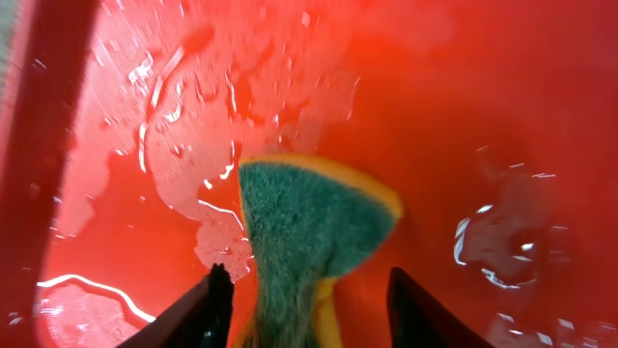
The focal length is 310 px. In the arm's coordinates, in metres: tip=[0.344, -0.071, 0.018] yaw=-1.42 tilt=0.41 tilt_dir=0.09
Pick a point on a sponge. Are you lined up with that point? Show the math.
Sponge: pixel (323, 213)
Going straight down, the gripper lands at: (306, 286)
Gap right in the picture ≈ 0.005 m
Gap up in the picture ≈ 0.022 m
Picture right, in the arm's axes = (cos(yaw), sin(yaw)) = (cos(-1.42), sin(-1.42)) = (0.150, -0.989)
Picture up, in the arm's axes = (-sin(yaw), cos(yaw)) = (0.989, 0.150)
Move = gap right × picture right + gap up × picture up = 0.005 × (0.150, -0.989) + 0.022 × (0.989, 0.150) = (0.023, -0.002) m
Goal = tip + move = (0.344, -0.071) + (0.023, -0.002) = (0.367, -0.073) m
Distance to move = √(0.023² + (-0.002)²) = 0.023 m
Lined up (within 0.02 m)? 0.023 ≥ 0.02, so no
